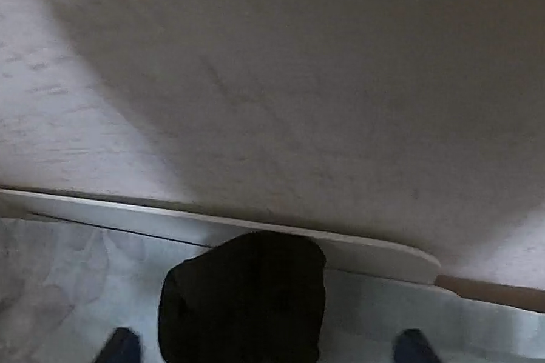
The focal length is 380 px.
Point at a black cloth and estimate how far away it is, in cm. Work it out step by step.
Position in the image: (243, 307)
Edges: (158, 323), (321, 323)
Size in pixels = 321 − 158 = 163 px
Actual size ≈ 5.8 cm
Distance from the camera = focal length × actual size / size in pixels = 380 × 5.8 / 163 = 13.5 cm
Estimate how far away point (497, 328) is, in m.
0.127
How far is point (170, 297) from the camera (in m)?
0.133
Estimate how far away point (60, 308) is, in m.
0.203
